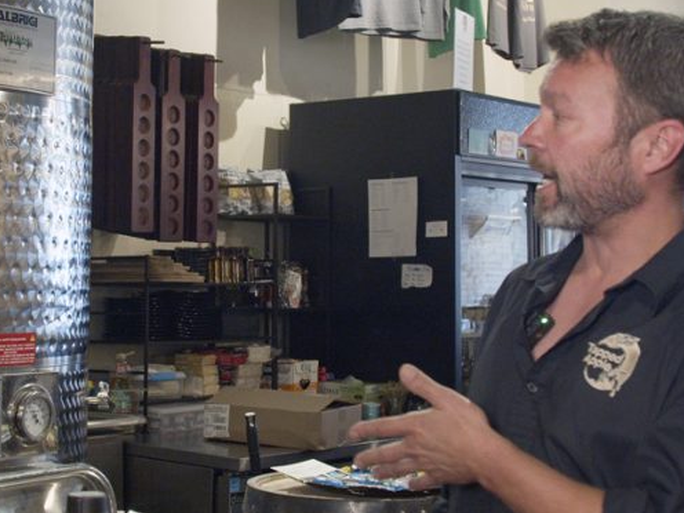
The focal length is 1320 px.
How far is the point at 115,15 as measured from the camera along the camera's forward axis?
521 centimetres

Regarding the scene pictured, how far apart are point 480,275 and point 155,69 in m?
2.01

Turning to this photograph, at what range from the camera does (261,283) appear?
17.1ft

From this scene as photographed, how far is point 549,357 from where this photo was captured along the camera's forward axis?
79.2 inches

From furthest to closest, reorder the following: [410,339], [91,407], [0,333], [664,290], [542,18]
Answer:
[542,18] → [410,339] → [91,407] → [0,333] → [664,290]

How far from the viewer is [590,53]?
2.03m

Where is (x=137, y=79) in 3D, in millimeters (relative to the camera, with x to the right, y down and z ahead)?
(-735, -636, 4683)

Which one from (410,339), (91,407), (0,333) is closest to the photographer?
(0,333)

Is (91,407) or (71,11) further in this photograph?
(91,407)

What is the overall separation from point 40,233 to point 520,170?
3.49m

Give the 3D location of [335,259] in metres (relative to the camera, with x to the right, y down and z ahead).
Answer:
(-0.03, 0.02, 5.92)

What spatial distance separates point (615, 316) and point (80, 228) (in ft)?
4.57

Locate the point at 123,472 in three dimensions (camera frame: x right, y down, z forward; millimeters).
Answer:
(-736, 726, 4416)

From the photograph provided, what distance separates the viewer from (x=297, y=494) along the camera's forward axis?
278 cm

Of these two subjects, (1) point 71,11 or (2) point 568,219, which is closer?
(2) point 568,219

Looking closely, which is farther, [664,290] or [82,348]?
[82,348]

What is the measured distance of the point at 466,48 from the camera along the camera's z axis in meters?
6.44

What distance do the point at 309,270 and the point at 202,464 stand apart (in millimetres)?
1954

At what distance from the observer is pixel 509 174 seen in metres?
5.89

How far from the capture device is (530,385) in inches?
79.7

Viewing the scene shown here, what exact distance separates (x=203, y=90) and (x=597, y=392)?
3.28 metres

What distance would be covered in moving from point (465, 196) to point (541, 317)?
3.92m

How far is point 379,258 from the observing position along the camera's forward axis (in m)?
5.74
